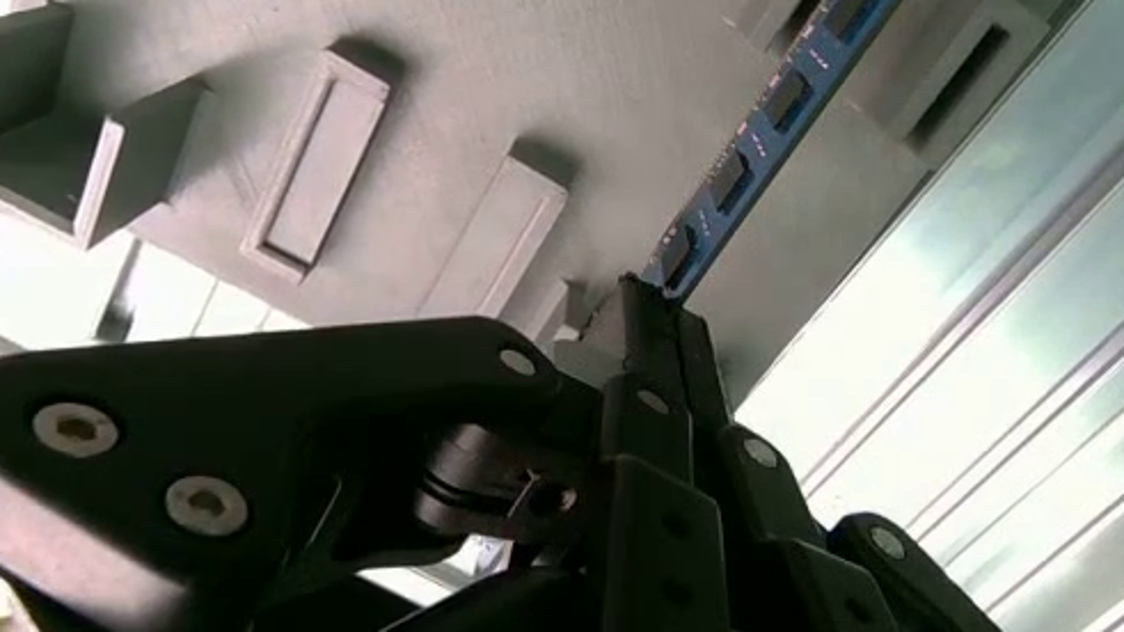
Input: Hey, how wide's the grey fixture block located at [326, 145] (cm)?
Output: 1.6 centimeters.
Input: What distance separates the grey fixture block located at [326, 145] from the camera (cm)?
Output: 21.2 centimeters.
